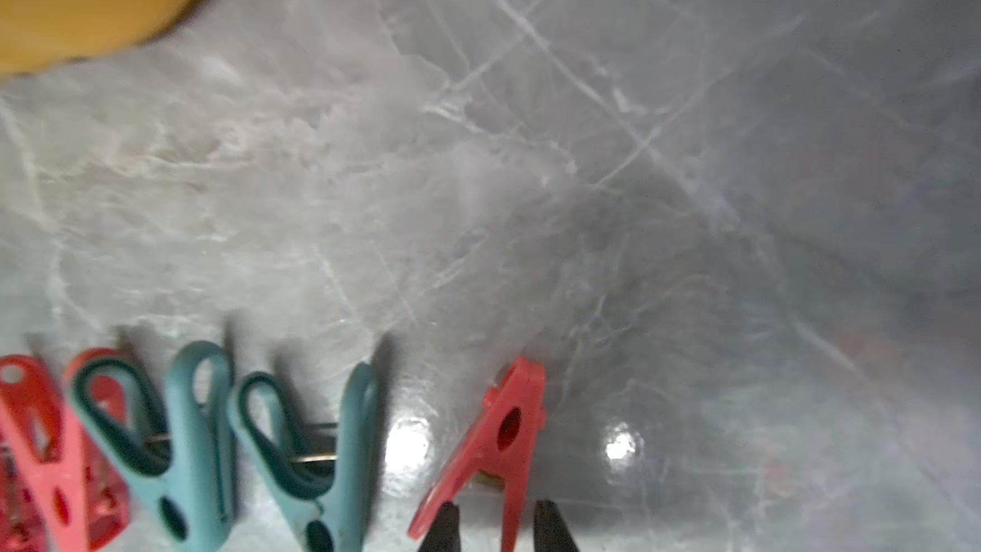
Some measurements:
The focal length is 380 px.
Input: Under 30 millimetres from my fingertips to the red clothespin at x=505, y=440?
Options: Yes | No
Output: Yes
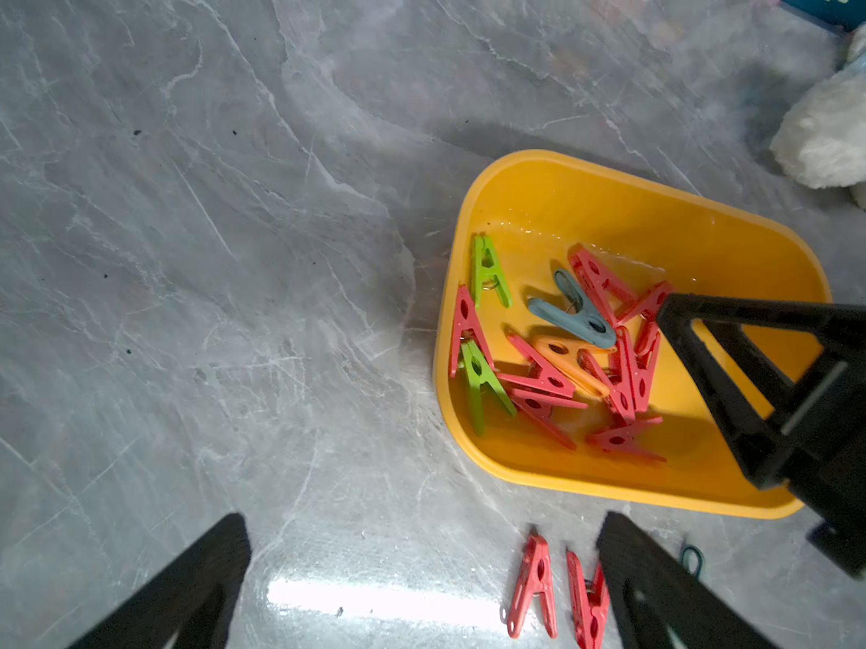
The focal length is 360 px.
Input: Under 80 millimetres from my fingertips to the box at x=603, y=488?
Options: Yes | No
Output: No
